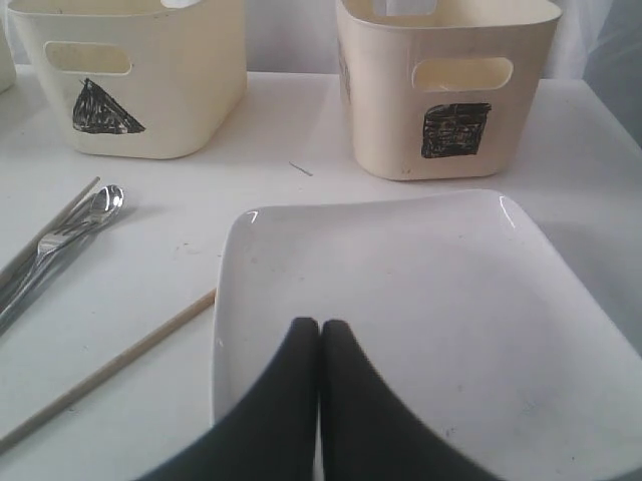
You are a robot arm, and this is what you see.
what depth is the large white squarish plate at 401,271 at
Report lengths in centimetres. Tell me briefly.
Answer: 36.9 centimetres, roughly.
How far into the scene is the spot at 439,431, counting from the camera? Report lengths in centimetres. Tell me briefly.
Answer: Roughly 26.5 centimetres.
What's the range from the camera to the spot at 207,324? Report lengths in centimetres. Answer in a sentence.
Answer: Its depth is about 33.4 centimetres.
